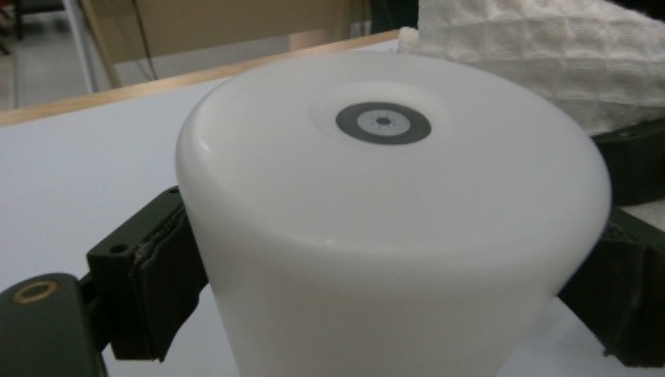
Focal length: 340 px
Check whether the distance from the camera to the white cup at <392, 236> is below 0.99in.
no

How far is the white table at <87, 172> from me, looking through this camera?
9.9in

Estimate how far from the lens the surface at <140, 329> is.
2.7in

